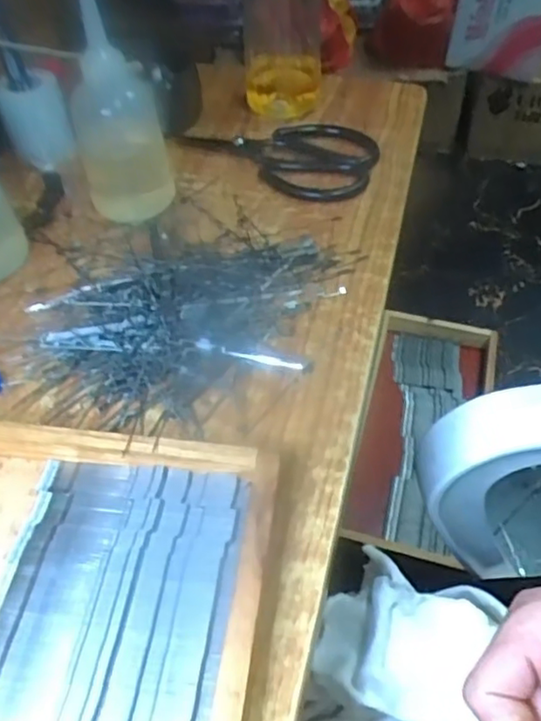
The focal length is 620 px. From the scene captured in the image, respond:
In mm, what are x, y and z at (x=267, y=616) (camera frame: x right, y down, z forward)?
(-1, 116, 287)

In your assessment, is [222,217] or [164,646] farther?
[222,217]

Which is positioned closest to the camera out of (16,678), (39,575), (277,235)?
(16,678)

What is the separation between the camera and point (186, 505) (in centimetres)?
31.2

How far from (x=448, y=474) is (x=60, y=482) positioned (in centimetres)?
28.5

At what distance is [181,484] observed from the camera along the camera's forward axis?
319mm

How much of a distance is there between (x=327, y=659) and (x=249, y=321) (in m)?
0.214

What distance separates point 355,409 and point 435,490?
0.170 meters

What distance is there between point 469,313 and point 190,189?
108.6 centimetres

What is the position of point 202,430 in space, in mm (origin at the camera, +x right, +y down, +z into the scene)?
(-39, 39, 354)

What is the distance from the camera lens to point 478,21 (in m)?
1.637

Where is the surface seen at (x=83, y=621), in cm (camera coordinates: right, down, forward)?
(-8.2, 11.4, 28.0)

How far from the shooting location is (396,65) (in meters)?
1.853

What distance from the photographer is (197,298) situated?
0.405 meters

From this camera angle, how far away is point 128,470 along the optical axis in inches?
12.88

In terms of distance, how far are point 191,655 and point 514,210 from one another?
169.9cm

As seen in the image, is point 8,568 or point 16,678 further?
point 8,568

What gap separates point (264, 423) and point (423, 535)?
0.601 meters

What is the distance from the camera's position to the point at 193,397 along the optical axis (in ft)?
1.200

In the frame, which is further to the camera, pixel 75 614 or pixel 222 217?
pixel 222 217

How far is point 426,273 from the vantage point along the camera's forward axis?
153.4 centimetres

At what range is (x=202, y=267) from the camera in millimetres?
427

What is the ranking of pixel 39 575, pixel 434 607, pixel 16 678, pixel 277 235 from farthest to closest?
pixel 277 235 > pixel 434 607 > pixel 39 575 > pixel 16 678
